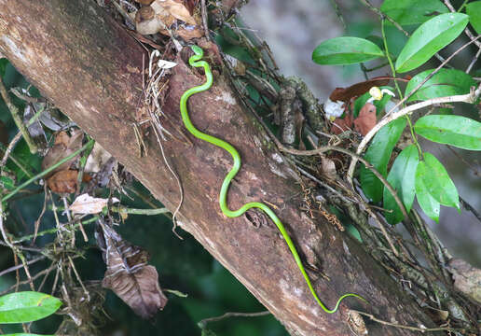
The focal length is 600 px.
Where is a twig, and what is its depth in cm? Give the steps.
Pixel: (353, 158)
Opposite edges: (281, 144), (406, 211)
Apparent size = sqrt((406 - 281)**2 + (211 - 144)**2) = 142 px
Physical size ~ 19.3 cm
Distance = focal length * physical size / apparent size = 600 * 19.3 / 142 = 81.5 cm
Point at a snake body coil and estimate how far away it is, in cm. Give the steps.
Pixel: (236, 169)
Opposite edges: (191, 46), (329, 313)
Apparent size = sqrt((329 - 191)**2 + (313 - 46)**2) = 301 px
Physical size ~ 38.4 cm
Distance = focal length * physical size / apparent size = 600 * 38.4 / 301 = 76.5 cm
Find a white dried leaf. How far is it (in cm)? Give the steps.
Pixel: (89, 204)
Opposite edges: (69, 207), (119, 201)
Apparent size = sqrt((119 - 69)**2 + (207 - 201)**2) = 50 px
Physical size ~ 7.8 cm
Distance = focal length * physical size / apparent size = 600 * 7.8 / 50 = 93.6 cm
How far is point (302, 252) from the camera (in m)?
0.778
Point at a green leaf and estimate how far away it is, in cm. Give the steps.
Pixel: (379, 158)
Opposite edges: (366, 196), (395, 119)
Apparent size = sqrt((395 - 366)**2 + (196 - 119)**2) = 82 px
Physical size ~ 11.6 cm
Distance = focal length * physical size / apparent size = 600 * 11.6 / 82 = 84.9 cm
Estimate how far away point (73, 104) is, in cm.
75.9
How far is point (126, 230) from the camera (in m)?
1.131
